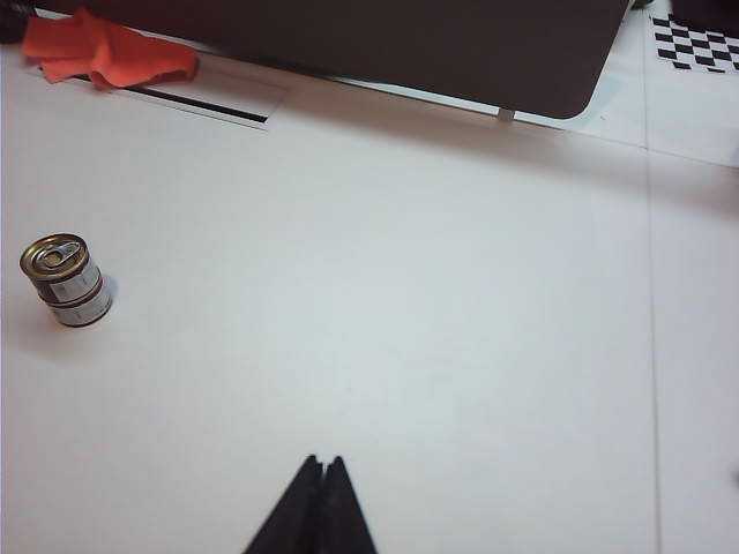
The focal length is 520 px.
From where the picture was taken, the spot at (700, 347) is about 524 mm away.
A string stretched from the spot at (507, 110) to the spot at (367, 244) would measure 321 mm.
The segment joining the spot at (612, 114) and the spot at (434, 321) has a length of 490 mm.
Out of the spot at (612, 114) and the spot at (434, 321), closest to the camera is the spot at (434, 321).
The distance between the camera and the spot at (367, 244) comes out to 594 mm.
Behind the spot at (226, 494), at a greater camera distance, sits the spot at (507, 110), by 342 mm.
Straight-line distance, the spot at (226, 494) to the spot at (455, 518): 178 mm.
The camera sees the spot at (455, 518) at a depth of 406 mm.
